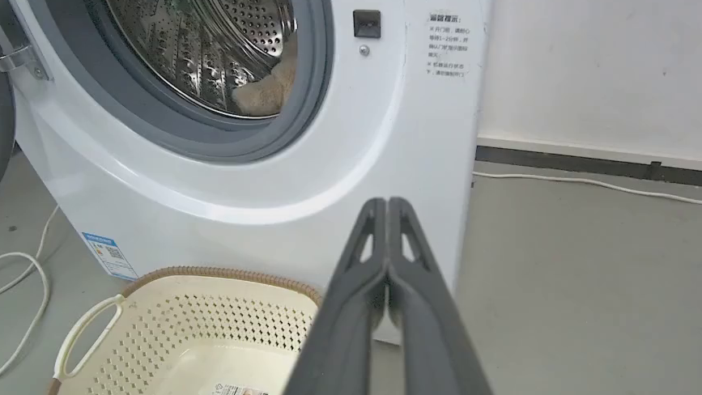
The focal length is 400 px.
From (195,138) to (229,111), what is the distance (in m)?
0.125

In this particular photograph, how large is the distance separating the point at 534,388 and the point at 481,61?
483 mm

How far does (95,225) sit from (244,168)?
1.076 ft

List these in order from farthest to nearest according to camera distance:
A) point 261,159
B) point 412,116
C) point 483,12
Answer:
1. point 261,159
2. point 412,116
3. point 483,12

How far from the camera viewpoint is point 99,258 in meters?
0.705

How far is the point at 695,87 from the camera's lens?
69.6cm

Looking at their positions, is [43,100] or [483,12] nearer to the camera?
[483,12]

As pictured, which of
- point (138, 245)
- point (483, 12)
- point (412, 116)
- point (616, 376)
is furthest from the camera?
point (138, 245)

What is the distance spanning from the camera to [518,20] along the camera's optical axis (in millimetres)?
732

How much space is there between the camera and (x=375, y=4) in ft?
1.004

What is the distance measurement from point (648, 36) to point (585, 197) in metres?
0.333

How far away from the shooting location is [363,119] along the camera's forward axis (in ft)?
1.231

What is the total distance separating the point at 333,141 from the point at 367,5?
138 millimetres

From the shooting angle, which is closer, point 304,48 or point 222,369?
point 304,48

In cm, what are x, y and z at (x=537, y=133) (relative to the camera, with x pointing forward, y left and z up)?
(86.3, -41.6, 14.6)

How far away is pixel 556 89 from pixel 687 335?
500mm

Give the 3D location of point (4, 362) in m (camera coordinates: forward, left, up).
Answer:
(0.659, 0.563, -0.268)

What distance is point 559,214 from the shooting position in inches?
31.29

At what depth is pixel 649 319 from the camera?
0.604 m

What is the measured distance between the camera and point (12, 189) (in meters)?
1.045

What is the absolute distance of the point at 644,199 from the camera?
0.799 meters

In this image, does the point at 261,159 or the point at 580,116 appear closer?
the point at 261,159

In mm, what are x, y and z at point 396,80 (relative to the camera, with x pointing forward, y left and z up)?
(336, -38, 101)
